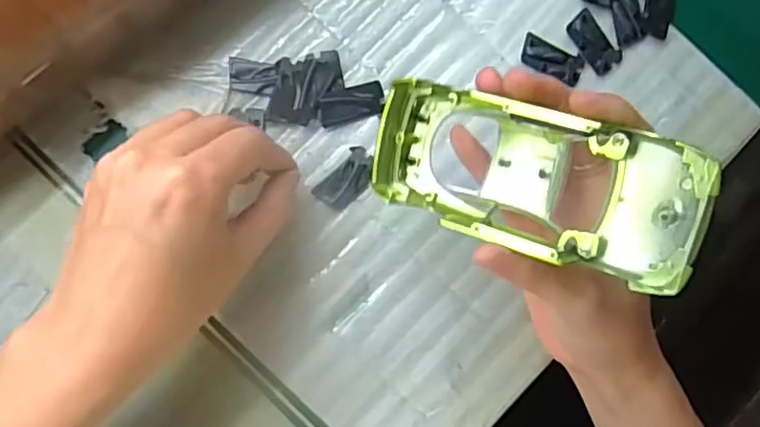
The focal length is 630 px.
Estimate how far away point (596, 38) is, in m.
0.33
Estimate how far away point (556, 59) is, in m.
0.33
